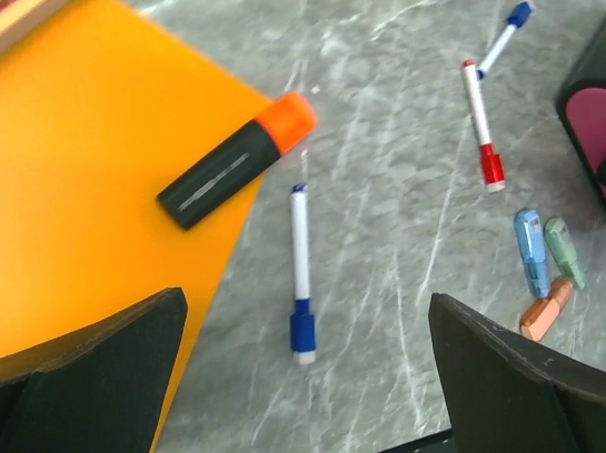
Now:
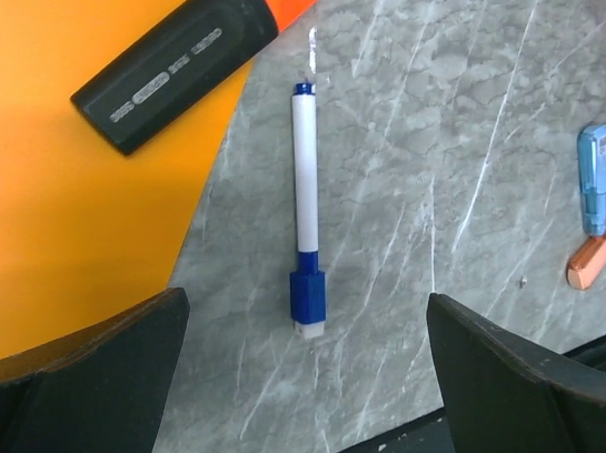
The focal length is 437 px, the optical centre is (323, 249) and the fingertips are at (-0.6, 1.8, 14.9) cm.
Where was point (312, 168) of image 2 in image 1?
[304, 239]
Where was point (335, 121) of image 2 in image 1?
[320, 209]
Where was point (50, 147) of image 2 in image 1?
[140, 226]
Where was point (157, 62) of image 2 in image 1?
[209, 174]
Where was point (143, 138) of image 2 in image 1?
[197, 219]
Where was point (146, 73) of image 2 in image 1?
[202, 181]
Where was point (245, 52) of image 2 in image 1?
[260, 167]
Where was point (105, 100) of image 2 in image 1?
[176, 197]
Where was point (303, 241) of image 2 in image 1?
[298, 290]
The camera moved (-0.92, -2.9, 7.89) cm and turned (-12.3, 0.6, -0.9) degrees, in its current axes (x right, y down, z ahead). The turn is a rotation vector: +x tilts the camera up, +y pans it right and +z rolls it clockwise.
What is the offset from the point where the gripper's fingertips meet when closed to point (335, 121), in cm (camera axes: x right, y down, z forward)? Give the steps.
In image 1: (320, 209)
Lens distortion: small
Without the rotation = (320, 209) rotated by (12.3, -0.6, 0.9) degrees = (317, 111)
Parallax in x = 317 - 335 = -18 px
Pixels from centre = 317 - 323 = -6 px
Depth = (focal length × move right - pixels from centre × move ahead) / parallax = (437 × (-0.92) - (-6) × 7.89) / (-18) = (-402.04 - (-47.34)) / (-18) = -354.7 / (-18) = 19.7 cm
Right of the camera = (x - centre x) × depth / focal length = (335 - 323) × 19.7 / 437 = 0.5 cm
Down from the camera = (y - centre y) × depth / focal length = (121 - 249) × 19.7 / 437 = -5.8 cm
Offset = (right, down, depth) - fingertips = (0.5, -5.8, 19.7) - (-0.6, 1.8, 14.9) = (1.1, -7.6, 4.8) cm
Is that point where the fingertips would close? no
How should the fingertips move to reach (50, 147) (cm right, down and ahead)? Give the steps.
In image 1: (140, 226)
Lens distortion: small
Without the rotation = (140, 226) rotated by (12.3, -0.6, 0.9) degrees = (129, 126)
Parallax in x = 129 - 50 = 79 px
Pixels from centre = 129 - 323 = -194 px
Depth = (focal length × move right - pixels from centre × move ahead) / parallax = (437 × (-0.92) - (-194) × 7.89) / 79 = (-402.04 - (-1530.66)) / 79 = 1128.62 / 79 = 14.3 cm
Right of the camera = (x - centre x) × depth / focal length = (50 - 323) × 14.3 / 437 = -8.9 cm
Down from the camera = (y - centre y) × depth / focal length = (147 - 249) × 14.3 / 437 = -3.3 cm
Offset = (right, down, depth) - fingertips = (-8.9, -3.3, 14.3) - (-0.6, 1.8, 14.9) = (-8.3, -5.1, -0.6) cm
Is that point where the fingertips would close? no
